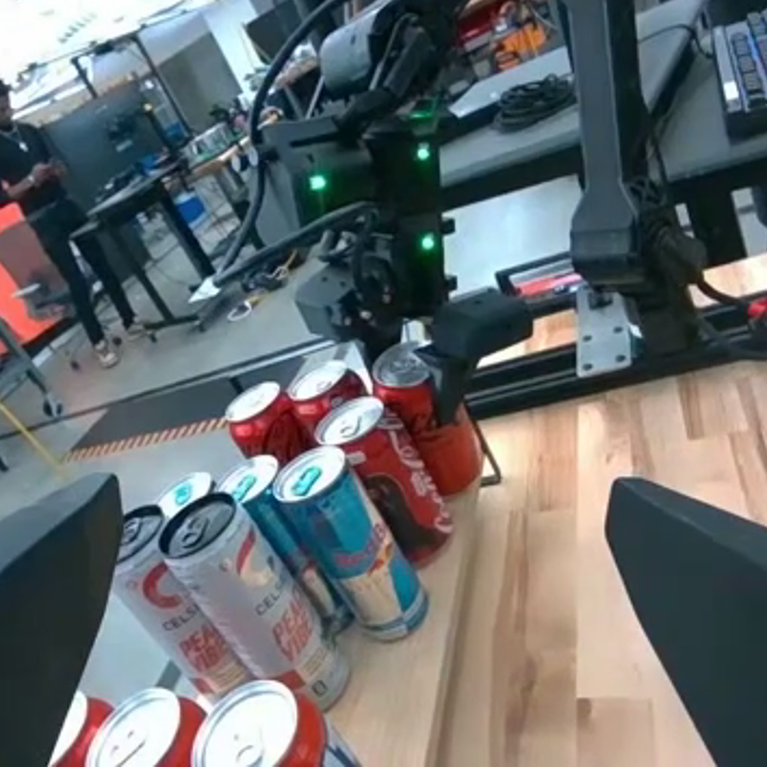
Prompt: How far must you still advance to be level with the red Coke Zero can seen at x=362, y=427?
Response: roughly 0.35 m

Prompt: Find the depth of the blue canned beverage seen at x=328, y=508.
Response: roughly 0.43 m

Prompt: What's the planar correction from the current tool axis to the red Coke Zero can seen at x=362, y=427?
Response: 0.03 m right and 0.14 m down

